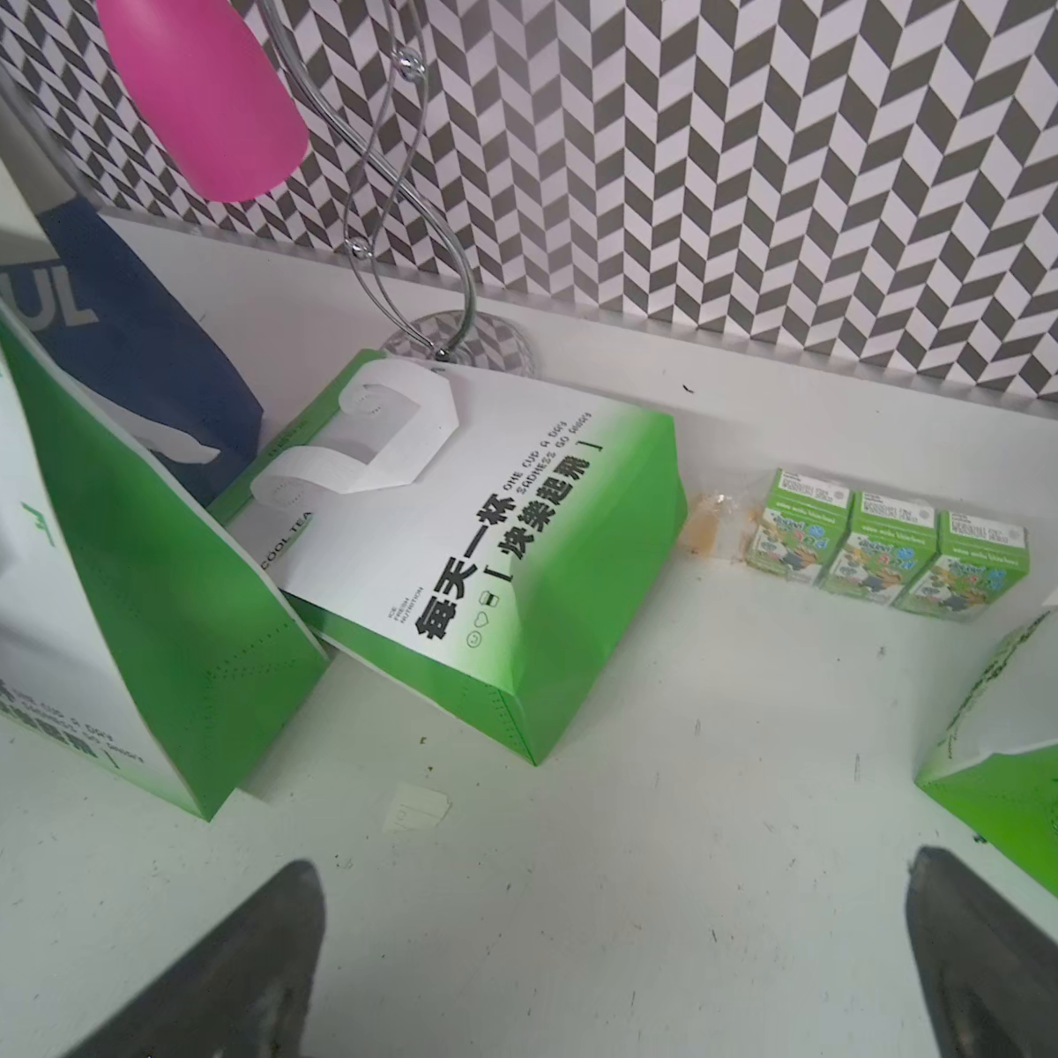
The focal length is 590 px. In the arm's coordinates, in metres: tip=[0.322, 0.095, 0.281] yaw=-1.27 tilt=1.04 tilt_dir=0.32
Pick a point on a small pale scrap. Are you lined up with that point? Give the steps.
Small pale scrap: at (419, 809)
Spot straight below the gripper: (592, 942)
Error right in the image: about -0.101 m
Error up in the image: about 0.061 m
Image right, in the arm's axes = (cos(yaw), sin(yaw)) = (cos(-1.27), sin(-1.27)) = (0.296, -0.955)
Image up, in the arm's axes = (-sin(yaw), cos(yaw)) = (0.955, 0.296)
Move = error right * image right + error up * image up = -0.101 * (0.296, -0.955) + 0.061 * (0.955, 0.296) = (0.028, 0.115) m
Goal = tip + move = (0.322, 0.095) + (0.028, 0.115) = (0.350, 0.210) m
Length of the move = sqrt(0.028^2 + 0.115^2) = 0.118 m
Lined up (within 0.02 m)? 0.118 >= 0.02, so no
